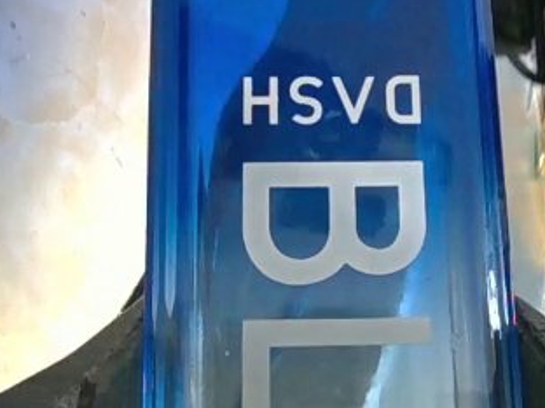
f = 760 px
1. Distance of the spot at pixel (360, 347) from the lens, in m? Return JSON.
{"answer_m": 0.112}
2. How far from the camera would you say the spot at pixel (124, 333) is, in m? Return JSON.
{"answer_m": 0.122}
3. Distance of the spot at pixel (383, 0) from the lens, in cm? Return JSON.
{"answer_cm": 12.6}
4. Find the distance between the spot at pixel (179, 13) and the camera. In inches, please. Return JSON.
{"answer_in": 5.1}
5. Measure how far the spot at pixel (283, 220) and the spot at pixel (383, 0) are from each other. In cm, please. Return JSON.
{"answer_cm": 4.1}
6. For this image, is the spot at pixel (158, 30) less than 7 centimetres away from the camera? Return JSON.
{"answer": false}
